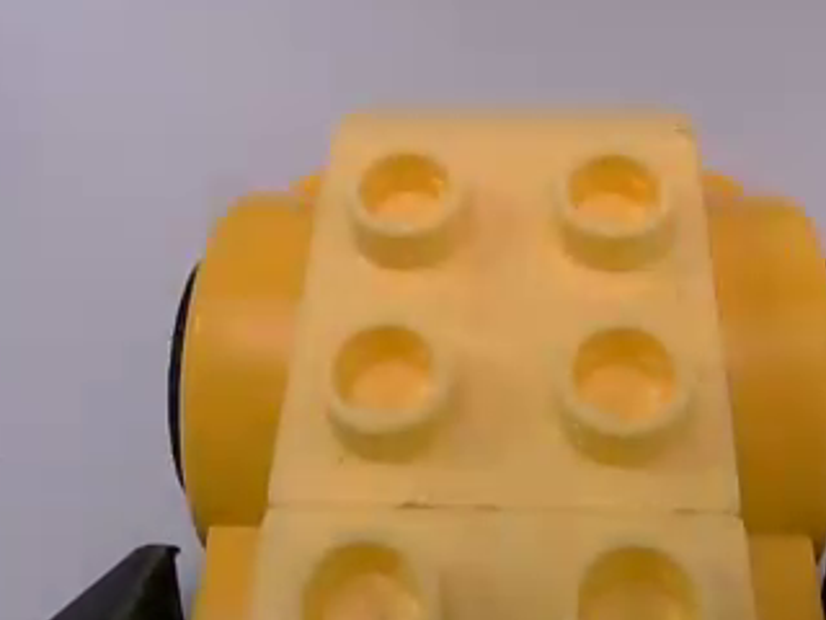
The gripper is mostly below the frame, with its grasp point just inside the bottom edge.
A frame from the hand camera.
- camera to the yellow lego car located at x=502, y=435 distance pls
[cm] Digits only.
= 6.8
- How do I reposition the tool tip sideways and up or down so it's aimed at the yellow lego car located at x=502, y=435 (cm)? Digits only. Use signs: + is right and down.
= [+0.0, -3.1]
